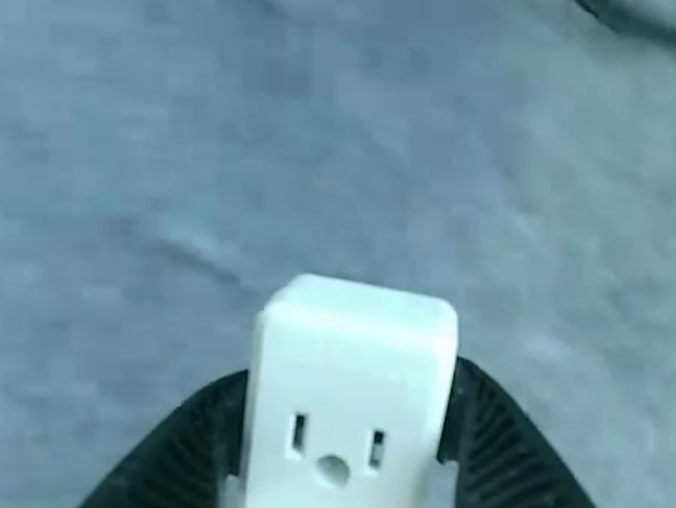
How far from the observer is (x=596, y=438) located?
16.5cm

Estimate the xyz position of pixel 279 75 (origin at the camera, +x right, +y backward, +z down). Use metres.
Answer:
(-0.013, -0.154, -0.040)

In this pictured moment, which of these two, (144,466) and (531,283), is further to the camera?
(531,283)

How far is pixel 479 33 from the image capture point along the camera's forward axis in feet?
0.494

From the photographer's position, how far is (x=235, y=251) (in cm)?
16.1

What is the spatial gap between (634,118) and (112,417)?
14.3cm

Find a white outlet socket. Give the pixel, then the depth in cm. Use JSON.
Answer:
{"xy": [352, 450], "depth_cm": 11.1}

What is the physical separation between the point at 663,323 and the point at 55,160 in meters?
0.148

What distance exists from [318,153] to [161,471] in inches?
3.28

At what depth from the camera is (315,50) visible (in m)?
0.153

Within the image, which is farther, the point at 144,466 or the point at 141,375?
the point at 141,375

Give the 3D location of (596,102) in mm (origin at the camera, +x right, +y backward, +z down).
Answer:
(59, -152, -35)

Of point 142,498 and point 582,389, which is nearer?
point 142,498

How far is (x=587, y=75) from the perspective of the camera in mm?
151

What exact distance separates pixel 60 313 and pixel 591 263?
127 mm

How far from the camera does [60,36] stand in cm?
15.4

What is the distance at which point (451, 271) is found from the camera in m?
0.160

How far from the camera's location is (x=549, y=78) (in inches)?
5.97
